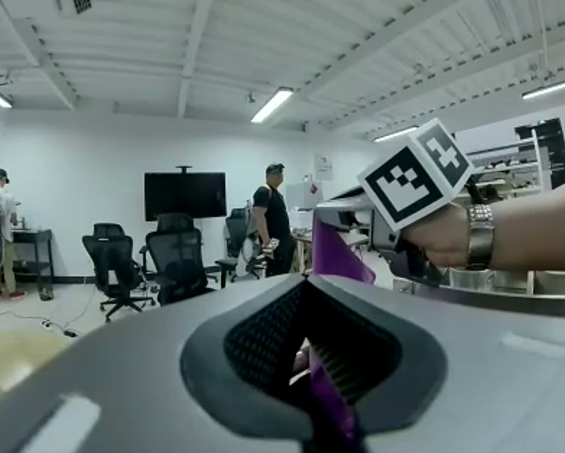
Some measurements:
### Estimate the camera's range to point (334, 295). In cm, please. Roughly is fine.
10 centimeters.

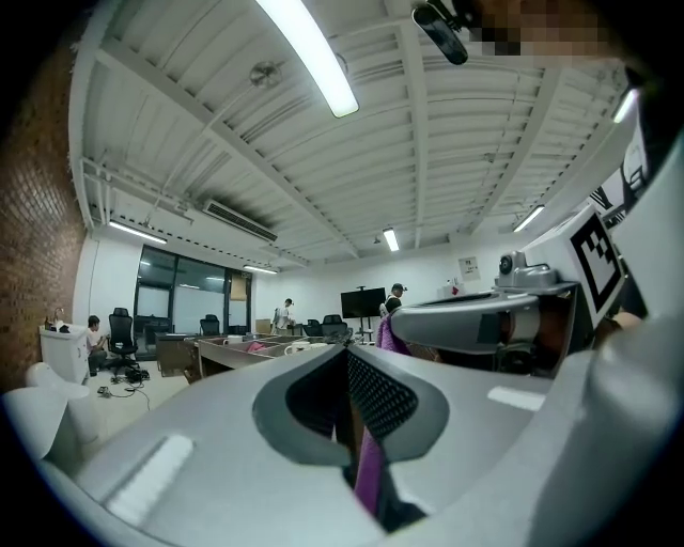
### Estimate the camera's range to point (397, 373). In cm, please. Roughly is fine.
7 centimeters.

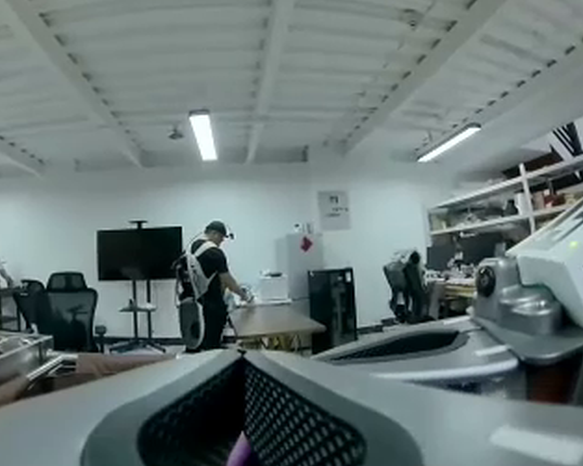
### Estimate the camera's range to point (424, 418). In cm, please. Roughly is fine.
7 centimeters.

